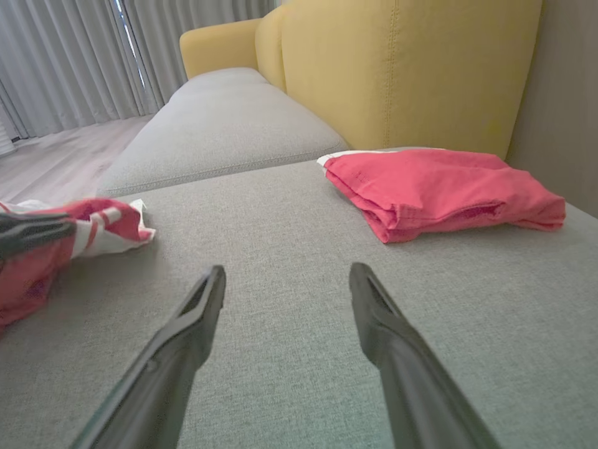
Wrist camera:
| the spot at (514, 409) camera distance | 14.9 centimetres |
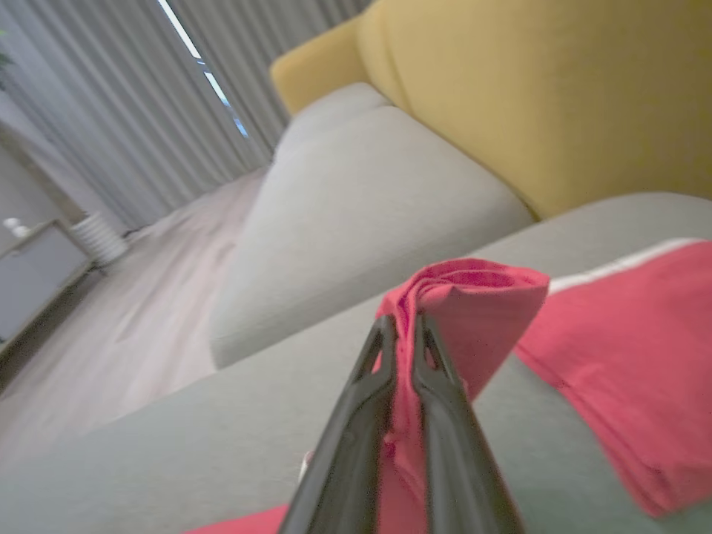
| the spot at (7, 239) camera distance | 264.8 centimetres |
